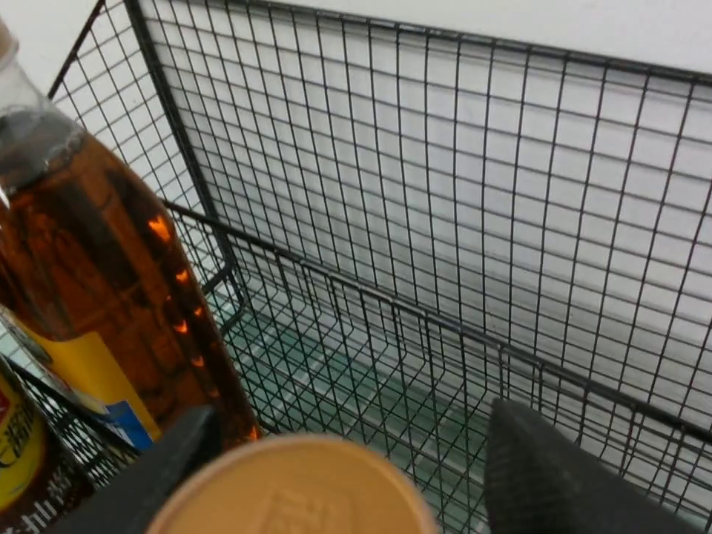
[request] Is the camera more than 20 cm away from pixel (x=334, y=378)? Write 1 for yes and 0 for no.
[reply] 1
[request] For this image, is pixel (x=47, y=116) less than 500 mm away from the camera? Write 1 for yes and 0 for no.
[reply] 1
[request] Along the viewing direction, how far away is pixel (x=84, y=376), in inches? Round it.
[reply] 9 in
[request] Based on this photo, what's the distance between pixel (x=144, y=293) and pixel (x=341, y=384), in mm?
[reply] 253 mm
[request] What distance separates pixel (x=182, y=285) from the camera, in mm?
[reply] 248 mm
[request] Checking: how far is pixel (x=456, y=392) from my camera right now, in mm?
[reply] 438 mm
